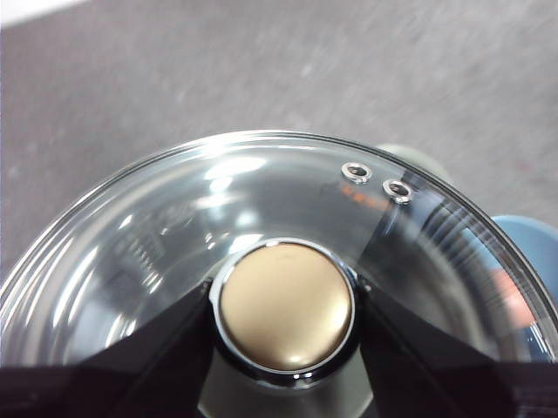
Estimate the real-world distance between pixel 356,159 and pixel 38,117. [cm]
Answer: About 37.1 cm
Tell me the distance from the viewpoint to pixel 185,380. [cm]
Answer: About 9.6 cm
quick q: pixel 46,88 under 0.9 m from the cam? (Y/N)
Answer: Y
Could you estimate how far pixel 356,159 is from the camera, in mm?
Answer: About 209 mm
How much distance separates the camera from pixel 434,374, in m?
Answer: About 0.075 m
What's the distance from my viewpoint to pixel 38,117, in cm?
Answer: About 41.9 cm
